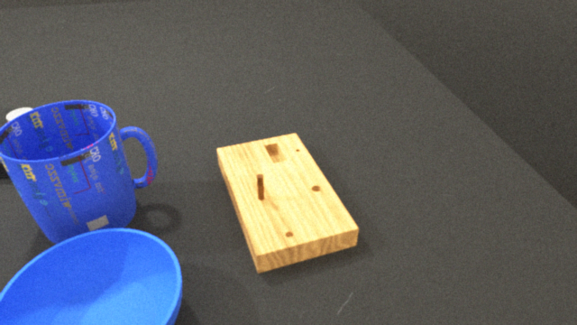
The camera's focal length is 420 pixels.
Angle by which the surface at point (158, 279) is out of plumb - 47 deg
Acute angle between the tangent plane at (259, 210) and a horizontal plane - 0 deg
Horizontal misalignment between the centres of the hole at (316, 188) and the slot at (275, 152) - 7.5cm
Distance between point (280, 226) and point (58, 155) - 24.1cm
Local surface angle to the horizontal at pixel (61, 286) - 44 deg
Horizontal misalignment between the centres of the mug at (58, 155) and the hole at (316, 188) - 23.1cm
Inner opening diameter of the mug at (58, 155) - 9.4cm
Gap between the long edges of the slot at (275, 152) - 1.7cm
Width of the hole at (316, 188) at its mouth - 1.0cm
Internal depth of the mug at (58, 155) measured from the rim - 10.2cm
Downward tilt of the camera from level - 38 deg
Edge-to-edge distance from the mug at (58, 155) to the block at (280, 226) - 6.9cm
